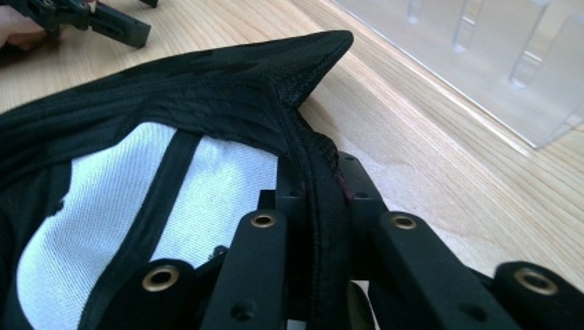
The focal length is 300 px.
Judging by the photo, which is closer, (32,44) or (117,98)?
(117,98)

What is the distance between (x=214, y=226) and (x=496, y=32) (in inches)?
6.79

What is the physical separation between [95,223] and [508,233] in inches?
8.30

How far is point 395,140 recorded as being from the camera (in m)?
0.177

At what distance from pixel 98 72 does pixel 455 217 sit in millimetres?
285

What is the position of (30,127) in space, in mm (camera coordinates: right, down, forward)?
(-154, -23, 176)

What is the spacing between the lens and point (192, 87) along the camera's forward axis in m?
0.175

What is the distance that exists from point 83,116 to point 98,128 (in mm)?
12

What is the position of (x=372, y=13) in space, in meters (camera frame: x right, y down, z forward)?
(0.064, -0.117, 0.226)

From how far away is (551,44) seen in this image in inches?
5.08

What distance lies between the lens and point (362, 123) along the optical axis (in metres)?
0.187

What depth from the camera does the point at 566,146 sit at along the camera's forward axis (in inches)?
6.38

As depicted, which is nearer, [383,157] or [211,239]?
[211,239]

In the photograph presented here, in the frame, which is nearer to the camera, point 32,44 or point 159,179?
point 159,179

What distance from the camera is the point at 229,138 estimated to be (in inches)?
6.57

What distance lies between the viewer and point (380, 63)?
215 mm

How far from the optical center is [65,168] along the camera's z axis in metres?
0.179
